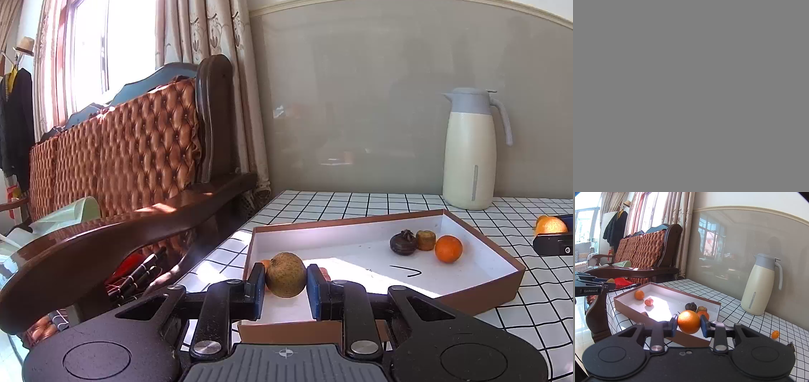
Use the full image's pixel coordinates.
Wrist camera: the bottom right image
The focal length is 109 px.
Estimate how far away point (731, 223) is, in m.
0.54
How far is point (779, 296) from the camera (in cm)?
43.5
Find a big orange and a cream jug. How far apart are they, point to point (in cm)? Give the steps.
Big orange: pixel (689, 321), depth ≈ 12.2 cm
Cream jug: pixel (760, 285), depth ≈ 39.2 cm
Offset across the image ≈ 30.8 cm
Depth offset = 39.2 − 12.2 = 27.0 cm
Distance = √(offset across the image² + depth offset²) = √(30.8² + 27.0²) = 41.0 cm
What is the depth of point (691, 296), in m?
0.44
